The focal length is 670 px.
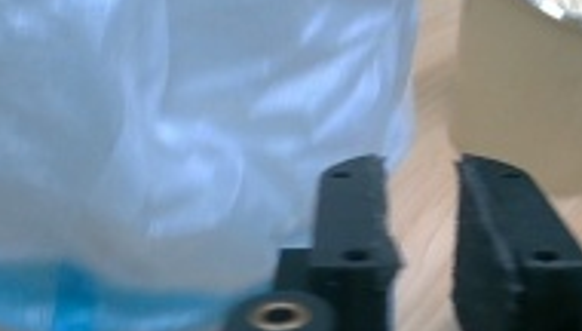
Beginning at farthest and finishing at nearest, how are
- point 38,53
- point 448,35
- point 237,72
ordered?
point 448,35
point 237,72
point 38,53

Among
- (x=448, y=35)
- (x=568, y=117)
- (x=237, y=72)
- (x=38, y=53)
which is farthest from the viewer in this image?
(x=448, y=35)

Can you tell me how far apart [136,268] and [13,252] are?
0.091 ft

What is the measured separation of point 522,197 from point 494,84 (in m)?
0.343

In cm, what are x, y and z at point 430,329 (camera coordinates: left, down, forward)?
(-7.4, 8.7, 34.3)

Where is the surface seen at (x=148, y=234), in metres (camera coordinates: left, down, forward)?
(0.033, 0.016, 0.159)

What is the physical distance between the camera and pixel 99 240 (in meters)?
0.160

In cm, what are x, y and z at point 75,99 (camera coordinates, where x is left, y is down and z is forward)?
(4.2, -1.3, 14.1)

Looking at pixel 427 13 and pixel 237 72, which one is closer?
pixel 237 72

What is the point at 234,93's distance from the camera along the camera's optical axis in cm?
15.9

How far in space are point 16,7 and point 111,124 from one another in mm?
27

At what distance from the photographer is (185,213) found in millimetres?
160

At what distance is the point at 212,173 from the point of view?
6.35 inches

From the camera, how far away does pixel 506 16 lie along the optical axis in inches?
15.47

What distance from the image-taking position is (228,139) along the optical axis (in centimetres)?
16.3

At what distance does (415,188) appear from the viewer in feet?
1.440

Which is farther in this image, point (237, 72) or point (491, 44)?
point (491, 44)

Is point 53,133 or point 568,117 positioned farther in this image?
point 568,117

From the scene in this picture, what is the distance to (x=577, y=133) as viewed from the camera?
1.325 feet

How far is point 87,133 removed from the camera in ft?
0.474

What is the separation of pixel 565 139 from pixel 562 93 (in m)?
0.034

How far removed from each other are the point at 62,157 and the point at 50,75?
18mm

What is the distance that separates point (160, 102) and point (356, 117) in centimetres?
5.1
